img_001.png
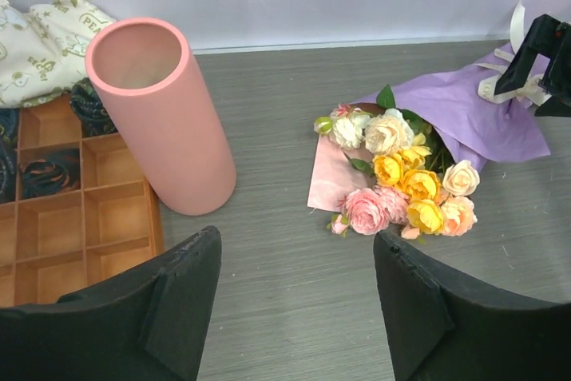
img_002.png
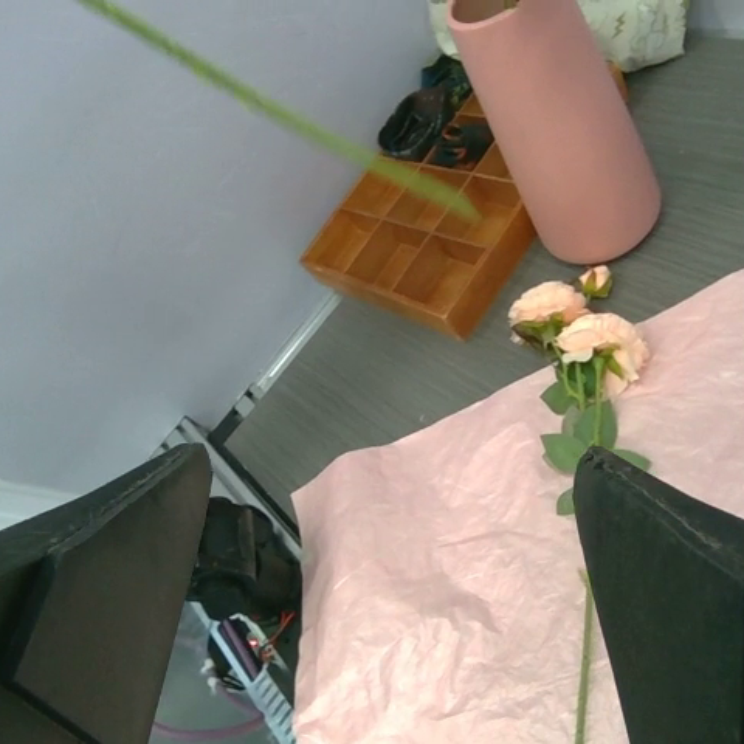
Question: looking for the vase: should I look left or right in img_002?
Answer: Right.

